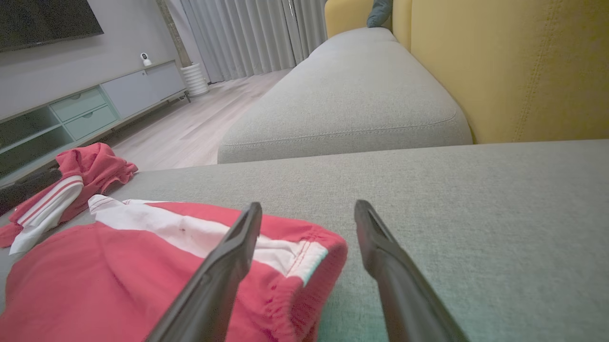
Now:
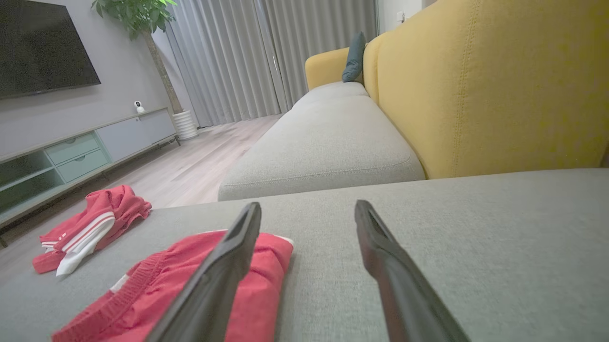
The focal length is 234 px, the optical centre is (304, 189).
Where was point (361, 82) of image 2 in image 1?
[389, 28]
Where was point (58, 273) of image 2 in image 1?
[11, 252]
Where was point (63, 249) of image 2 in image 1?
[19, 221]
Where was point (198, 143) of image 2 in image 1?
[208, 100]
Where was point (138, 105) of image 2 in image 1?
[144, 58]
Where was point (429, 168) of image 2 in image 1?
[479, 130]
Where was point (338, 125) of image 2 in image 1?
[362, 73]
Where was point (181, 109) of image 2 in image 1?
[190, 62]
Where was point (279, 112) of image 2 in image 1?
[295, 65]
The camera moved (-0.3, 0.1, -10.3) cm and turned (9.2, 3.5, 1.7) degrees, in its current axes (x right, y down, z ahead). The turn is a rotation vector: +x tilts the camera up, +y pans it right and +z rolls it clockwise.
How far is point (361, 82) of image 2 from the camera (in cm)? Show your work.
Match in image 1: (389, 28)
Lens distortion: small
With the camera's turn undone = (389, 28) rotated by (-9.2, -3.5, -1.7) degrees = (363, 79)
Disparity in y = 79 - 82 = -3 px, too small to triangulate
Depth by eye ≈ 222.1 cm
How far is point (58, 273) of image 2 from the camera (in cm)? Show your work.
Match in image 1: (11, 252)
Lens distortion: too large to triangulate
Depth by eye ≈ 32.6 cm
